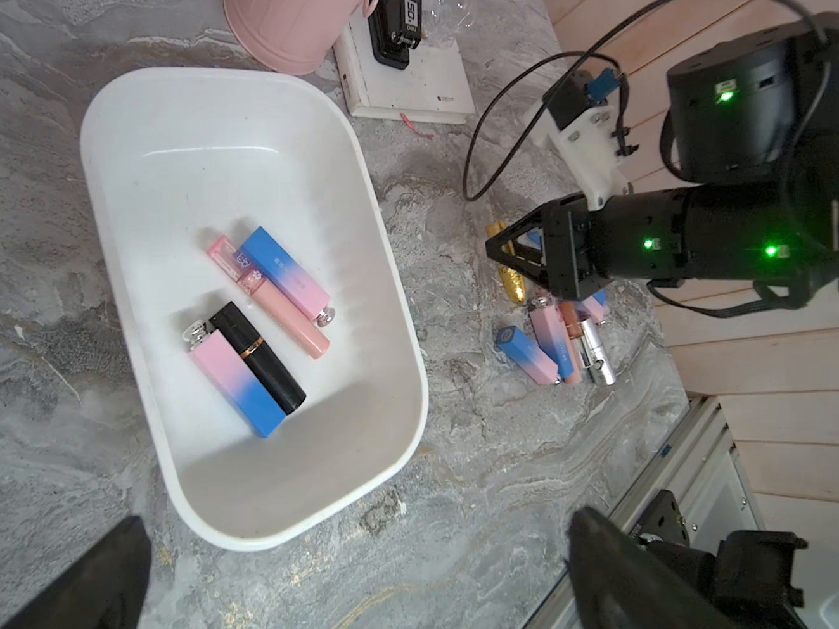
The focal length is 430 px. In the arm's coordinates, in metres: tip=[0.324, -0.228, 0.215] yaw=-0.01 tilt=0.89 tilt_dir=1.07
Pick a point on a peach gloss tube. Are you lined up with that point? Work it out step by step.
Peach gloss tube: pixel (267, 295)
Where the gripper would land if lowered straight down: (194, 462)
Error right in the picture: about 0.034 m
Error up in the picture: about 0.098 m
Picture right, in the arm's axes = (cos(yaw), sin(yaw)) = (cos(-0.01), sin(-0.01)) = (1.000, -0.010)
Picture up, in the arm's axes = (-sin(yaw), cos(yaw)) = (0.010, 1.000)
Move = error right * picture right + error up * picture up = 0.034 * (1.000, -0.010) + 0.098 * (0.010, 1.000) = (0.035, 0.098) m
Goal = tip + move = (0.324, -0.228) + (0.035, 0.098) = (0.359, -0.130) m
Length of the move = sqrt(0.035^2 + 0.098^2) = 0.104 m
Lined up (within 0.02 m)? 0.104 >= 0.02, so no
